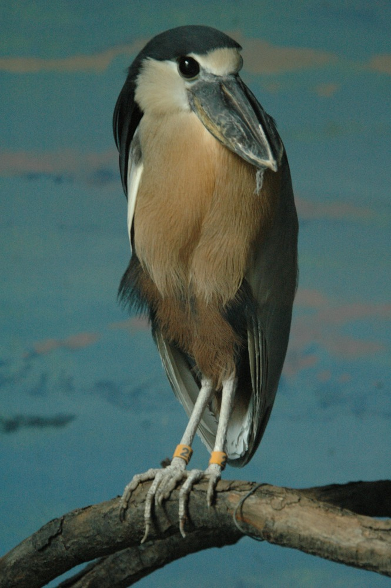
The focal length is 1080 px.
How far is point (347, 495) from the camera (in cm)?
101.2
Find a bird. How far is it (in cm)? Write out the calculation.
Position in the image: (204, 247)
Edge pixels: (194, 25), (211, 501)
Span in the image = sqrt((211 - 194)^2 + (501 - 25)^2) = 476 px
Physical span: about 42.0 cm
Distance = focal length * physical span / span in the image = 1080 * 42.0 / 476 = 95.3 cm
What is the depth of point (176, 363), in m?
1.047
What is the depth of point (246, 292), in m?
0.961
